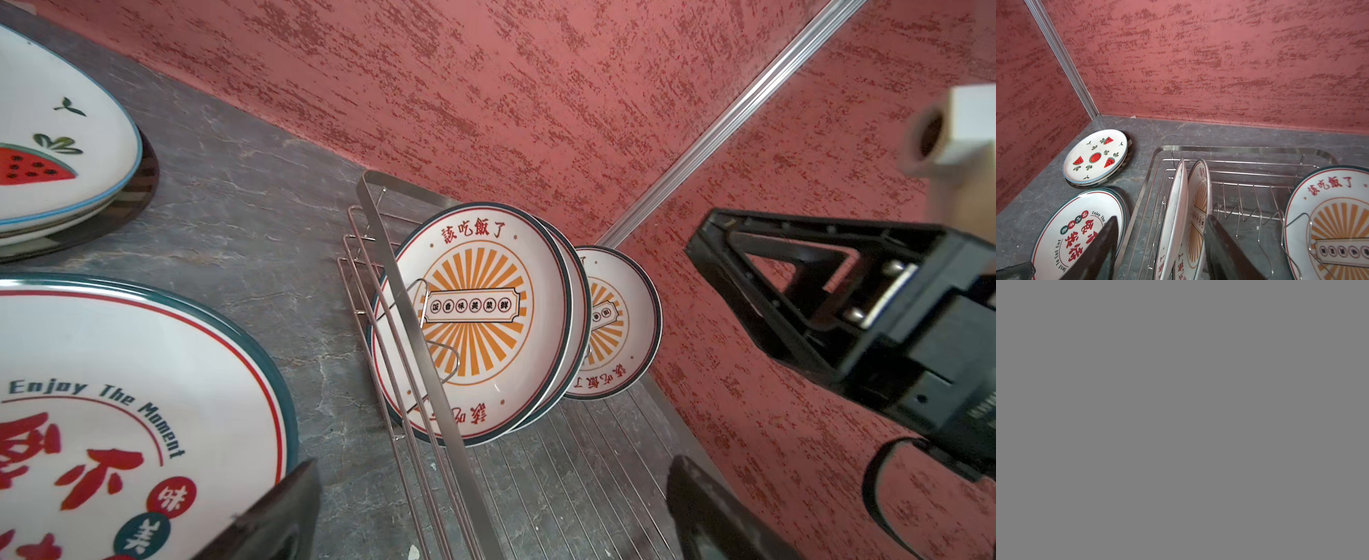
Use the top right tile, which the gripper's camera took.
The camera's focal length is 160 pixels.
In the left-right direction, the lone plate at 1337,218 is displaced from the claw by 0.241m to the right.
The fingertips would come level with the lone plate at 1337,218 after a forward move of 0.077m.
